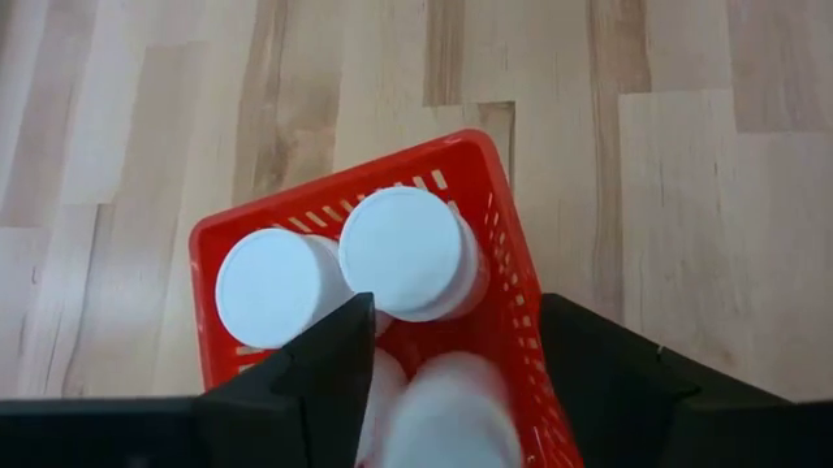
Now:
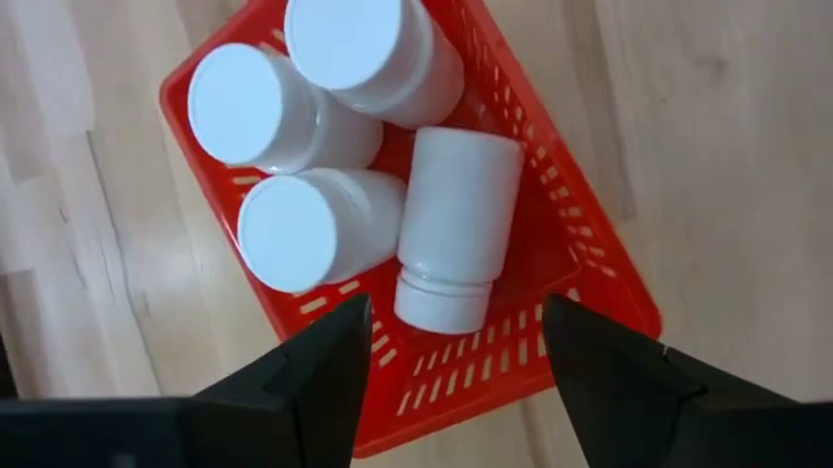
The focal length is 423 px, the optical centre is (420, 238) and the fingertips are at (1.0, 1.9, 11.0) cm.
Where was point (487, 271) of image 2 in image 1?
out of view
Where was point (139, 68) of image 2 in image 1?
[179, 172]
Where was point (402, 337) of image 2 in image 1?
out of view
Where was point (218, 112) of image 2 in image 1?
[246, 289]
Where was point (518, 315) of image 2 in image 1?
out of view
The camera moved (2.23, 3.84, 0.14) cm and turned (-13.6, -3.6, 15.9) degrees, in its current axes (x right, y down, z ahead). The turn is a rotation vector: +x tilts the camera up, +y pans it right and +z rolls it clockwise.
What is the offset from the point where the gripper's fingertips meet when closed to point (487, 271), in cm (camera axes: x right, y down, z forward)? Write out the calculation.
In image 1: out of view, so can't triangulate
Estimated depth ≈ 14.7 cm
Right of the camera = (x − centre x) × depth / focal length = (487 − 420) × 14.7 / 423 = 2.3 cm
Down from the camera = (y − centre y) × depth / focal length = (271 − 238) × 14.7 / 423 = 1.1 cm
Offset = (right, down, depth) − fingertips = (2.3, 1.1, 14.7) − (1.0, 1.9, 11.0) = (1.3, -0.8, 3.7) cm
Between the fingers? no
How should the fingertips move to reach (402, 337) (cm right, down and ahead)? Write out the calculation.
In image 1: out of view, so can't triangulate
Estimated depth ≈ 19.5 cm
Right of the camera = (x − centre x) × depth / focal length = (402 − 420) × 19.5 / 423 = -0.8 cm
Down from the camera = (y − centre y) × depth / focal length = (337 − 238) × 19.5 / 423 = 4.6 cm
Offset = (right, down, depth) − fingertips = (-0.8, 4.6, 19.5) − (1.0, 1.9, 11.0) = (-1.8, 2.7, 8.5) cm
Between the fingers? no
